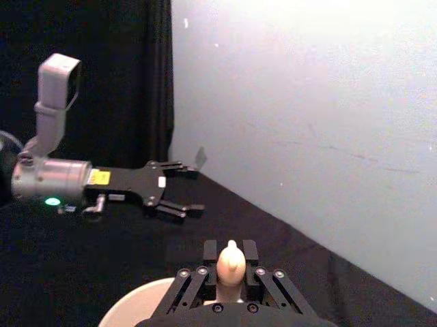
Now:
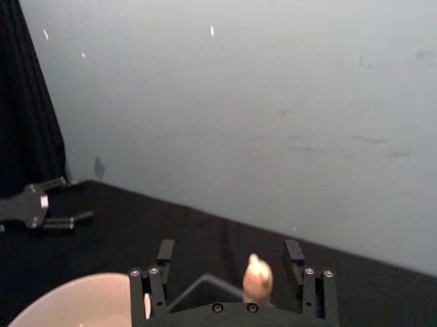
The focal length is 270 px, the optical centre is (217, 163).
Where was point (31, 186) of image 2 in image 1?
[152, 163]
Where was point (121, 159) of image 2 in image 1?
[226, 155]
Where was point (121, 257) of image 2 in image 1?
hidden
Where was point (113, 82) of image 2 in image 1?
[240, 77]
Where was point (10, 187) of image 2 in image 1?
[122, 156]
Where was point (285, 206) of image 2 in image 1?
[426, 265]
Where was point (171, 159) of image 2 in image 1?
[282, 169]
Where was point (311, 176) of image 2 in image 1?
out of view
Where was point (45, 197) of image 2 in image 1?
[163, 178]
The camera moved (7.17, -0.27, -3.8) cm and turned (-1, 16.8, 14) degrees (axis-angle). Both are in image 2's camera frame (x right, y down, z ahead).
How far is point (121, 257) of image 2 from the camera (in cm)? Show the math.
Match in image 1: hidden, so can't triangulate
Depth by eye ≈ 45.5 cm
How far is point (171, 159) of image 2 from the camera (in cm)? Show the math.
Match in image 1: (282, 169)
Lens distortion: small
With the camera's turn undone = (282, 169) rotated by (1, -16.8, -14) degrees = (201, 158)
Shift in x = 201 − 171 = 30 px
Pixels from centre = 201 − 217 = -16 px
Depth = (focal length × move right − pixels from centre × move ahead) ÷ shift = (270 × 7.17 − (-16) × (-3.8)) ÷ 30 = (1935.9 − 60.8) ÷ 30 = 1875.1 ÷ 30 = 62.5 cm
